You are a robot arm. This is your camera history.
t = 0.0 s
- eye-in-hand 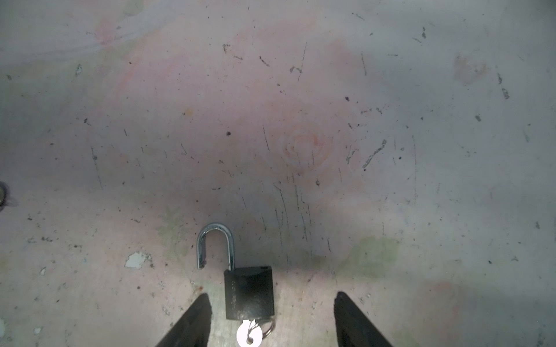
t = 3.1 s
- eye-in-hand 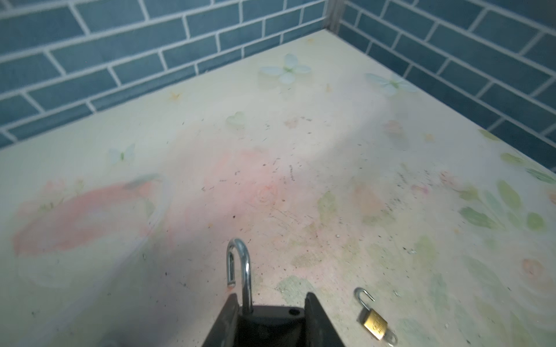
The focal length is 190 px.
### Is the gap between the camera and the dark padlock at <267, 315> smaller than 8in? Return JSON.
{"result": true}

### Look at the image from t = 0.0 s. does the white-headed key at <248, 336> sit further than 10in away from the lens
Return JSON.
{"result": false}

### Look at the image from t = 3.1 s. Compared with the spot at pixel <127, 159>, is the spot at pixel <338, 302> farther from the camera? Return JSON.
{"result": false}

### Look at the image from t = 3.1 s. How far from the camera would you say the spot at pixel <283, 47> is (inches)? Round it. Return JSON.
{"result_in": 19}

